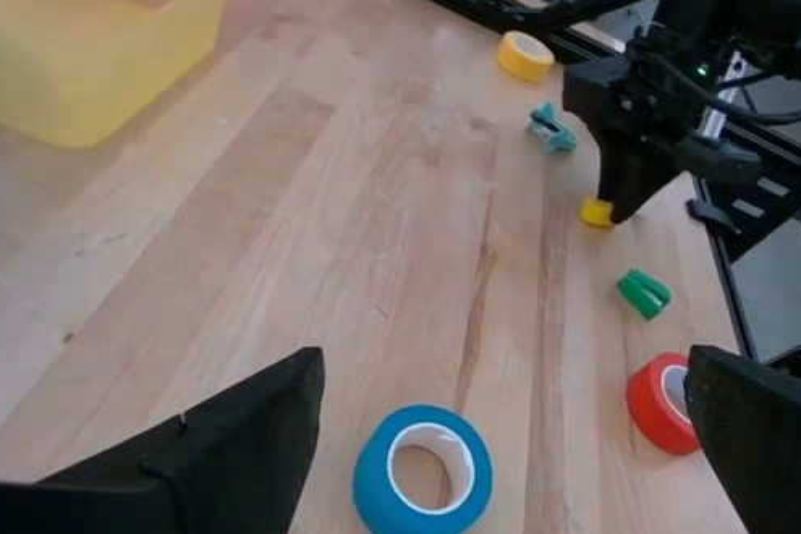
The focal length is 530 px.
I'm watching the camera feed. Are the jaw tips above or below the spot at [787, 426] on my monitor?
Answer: In the picture, the jaw tips are above the spot at [787, 426].
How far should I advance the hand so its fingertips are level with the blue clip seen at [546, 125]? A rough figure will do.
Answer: 426 mm ahead.
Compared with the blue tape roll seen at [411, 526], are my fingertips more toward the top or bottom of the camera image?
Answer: The fingertips are nearer the top of the camera image than the blue tape roll seen at [411, 526].
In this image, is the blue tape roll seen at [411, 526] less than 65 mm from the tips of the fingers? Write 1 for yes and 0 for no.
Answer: 0
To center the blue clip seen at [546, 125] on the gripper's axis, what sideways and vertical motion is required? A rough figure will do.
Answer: Correction is 80 mm to the right and 16 mm up.
